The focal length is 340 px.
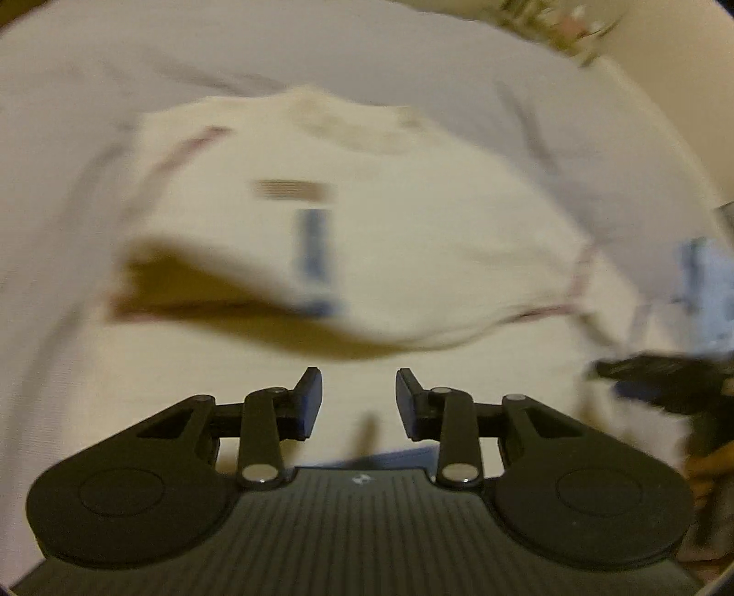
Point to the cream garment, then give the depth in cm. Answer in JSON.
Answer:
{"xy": [390, 238], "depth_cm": 26.7}

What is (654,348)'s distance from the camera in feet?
1.14

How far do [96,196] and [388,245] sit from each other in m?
0.23

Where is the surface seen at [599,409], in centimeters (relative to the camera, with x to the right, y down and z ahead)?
(22.9, 10.1, 26.2)

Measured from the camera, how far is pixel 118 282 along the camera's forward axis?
177mm

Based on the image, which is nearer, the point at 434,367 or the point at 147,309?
the point at 147,309

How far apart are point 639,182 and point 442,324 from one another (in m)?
0.74

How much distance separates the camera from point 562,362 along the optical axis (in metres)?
0.27

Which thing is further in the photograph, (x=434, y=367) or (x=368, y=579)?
(x=434, y=367)

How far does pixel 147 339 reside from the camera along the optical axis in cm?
17.2

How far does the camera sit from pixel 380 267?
0.25m

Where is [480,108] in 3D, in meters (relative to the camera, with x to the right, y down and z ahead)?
(0.182, -0.301, 0.445)

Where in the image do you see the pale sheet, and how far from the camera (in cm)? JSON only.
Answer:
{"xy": [413, 59], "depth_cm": 45.7}

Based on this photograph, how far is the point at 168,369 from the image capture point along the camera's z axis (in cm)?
16.9

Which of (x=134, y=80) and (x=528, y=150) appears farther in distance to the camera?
(x=528, y=150)

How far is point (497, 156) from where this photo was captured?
0.39 m

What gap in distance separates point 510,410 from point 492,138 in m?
0.43

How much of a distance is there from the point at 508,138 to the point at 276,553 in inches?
20.84

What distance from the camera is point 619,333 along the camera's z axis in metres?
0.33
